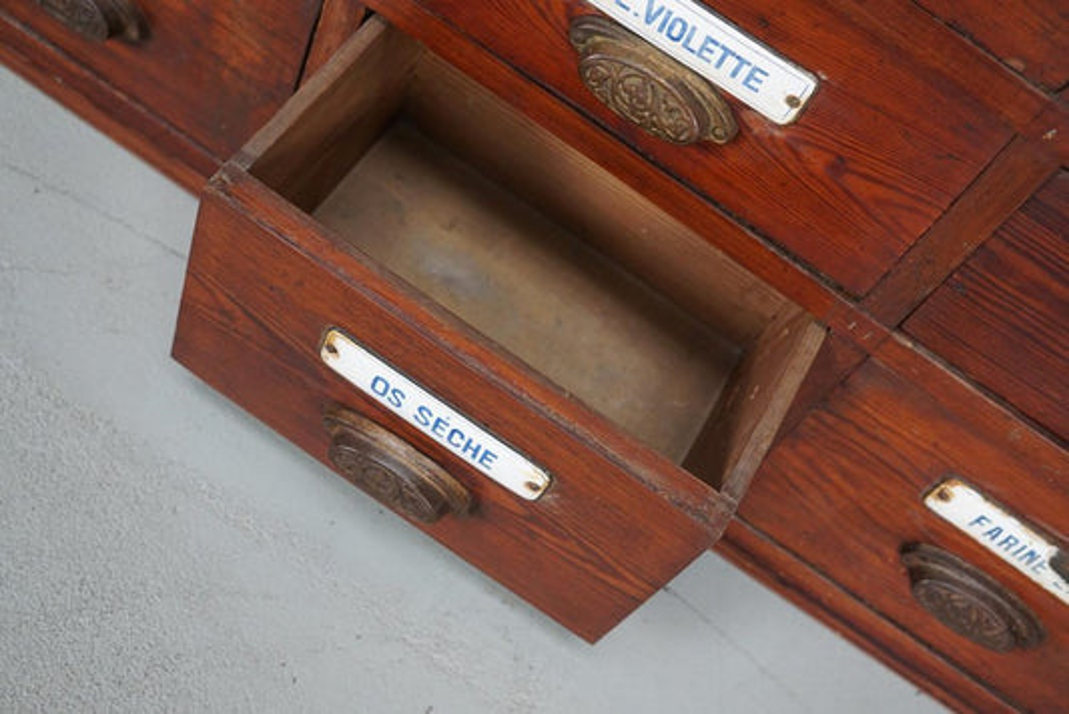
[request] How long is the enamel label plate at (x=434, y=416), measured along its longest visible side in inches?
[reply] 4.0 inches
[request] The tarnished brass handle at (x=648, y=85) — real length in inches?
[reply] 2.7 inches
